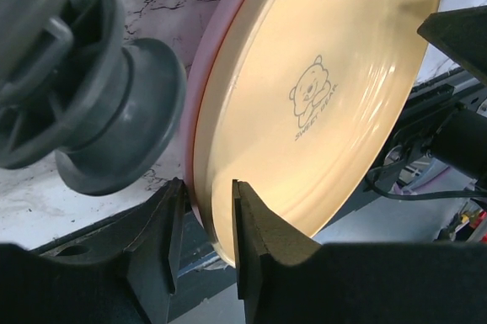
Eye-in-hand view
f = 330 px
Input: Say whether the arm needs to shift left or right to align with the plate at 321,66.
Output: Looks like right.
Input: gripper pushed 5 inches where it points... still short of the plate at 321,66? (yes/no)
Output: no
